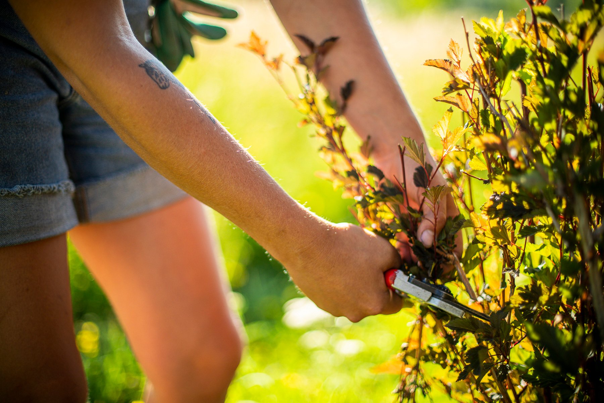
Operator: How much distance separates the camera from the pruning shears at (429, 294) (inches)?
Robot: Depth: 20.6 inches.
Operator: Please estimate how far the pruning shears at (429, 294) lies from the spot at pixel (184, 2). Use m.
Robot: Just about 0.479 meters.
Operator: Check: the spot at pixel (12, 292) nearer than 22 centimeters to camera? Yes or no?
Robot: No.
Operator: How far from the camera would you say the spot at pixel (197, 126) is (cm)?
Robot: 49.8 centimeters from the camera.
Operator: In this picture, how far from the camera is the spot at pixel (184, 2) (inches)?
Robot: It's about 30.7 inches away.
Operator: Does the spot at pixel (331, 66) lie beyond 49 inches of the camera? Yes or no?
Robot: No.
